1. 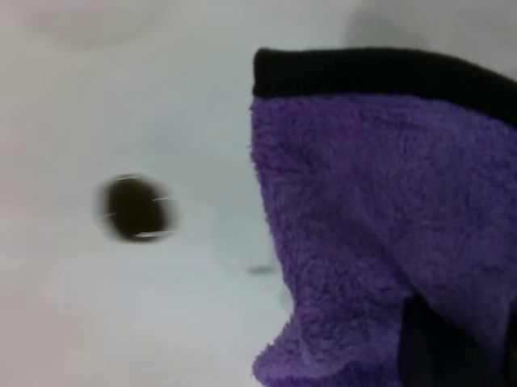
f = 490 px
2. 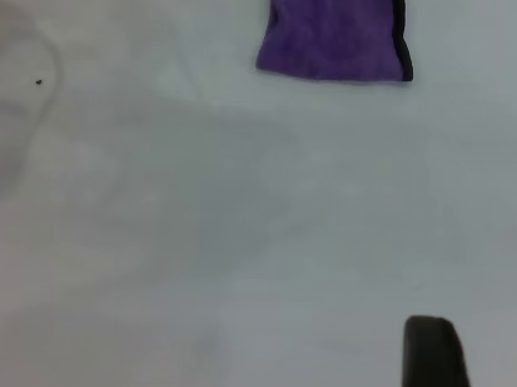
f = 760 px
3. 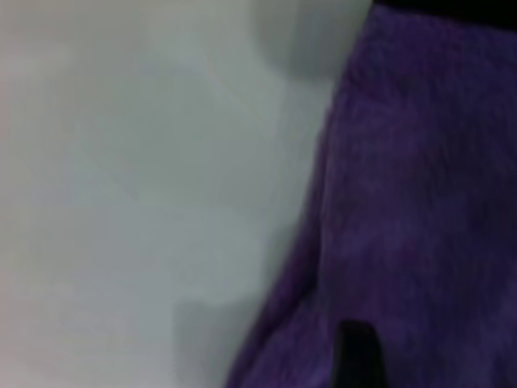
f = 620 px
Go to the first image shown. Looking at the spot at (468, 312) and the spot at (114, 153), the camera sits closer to the spot at (468, 312).
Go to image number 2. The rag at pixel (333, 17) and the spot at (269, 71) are 6.6 centimeters apart.
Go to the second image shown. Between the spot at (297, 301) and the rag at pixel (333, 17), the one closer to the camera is the spot at (297, 301).
